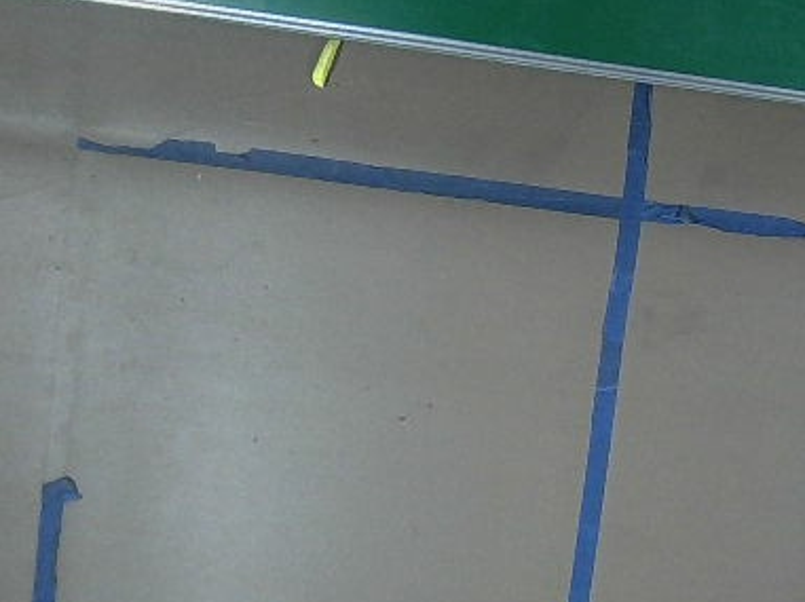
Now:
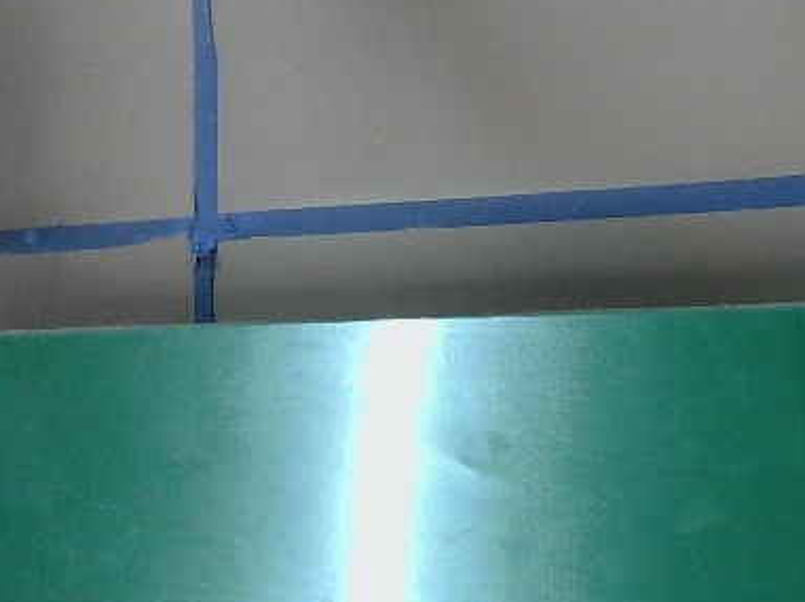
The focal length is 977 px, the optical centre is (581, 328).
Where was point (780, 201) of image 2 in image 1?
out of view
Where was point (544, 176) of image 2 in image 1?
out of view
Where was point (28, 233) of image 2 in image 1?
out of view
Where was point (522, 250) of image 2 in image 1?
out of view
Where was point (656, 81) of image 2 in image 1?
out of view
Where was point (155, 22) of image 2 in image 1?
out of view
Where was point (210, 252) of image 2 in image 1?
out of view
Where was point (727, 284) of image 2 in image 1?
out of view
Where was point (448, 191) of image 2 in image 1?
out of view
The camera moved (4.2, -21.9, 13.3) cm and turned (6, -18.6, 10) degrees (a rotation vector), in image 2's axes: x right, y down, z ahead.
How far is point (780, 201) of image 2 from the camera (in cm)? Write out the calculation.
Match in image 1: out of view, so can't triangulate
Depth by eye ~ 31.2 cm
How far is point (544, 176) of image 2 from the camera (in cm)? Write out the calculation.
Match in image 1: out of view, so can't triangulate
Depth by eye ~ 33.1 cm
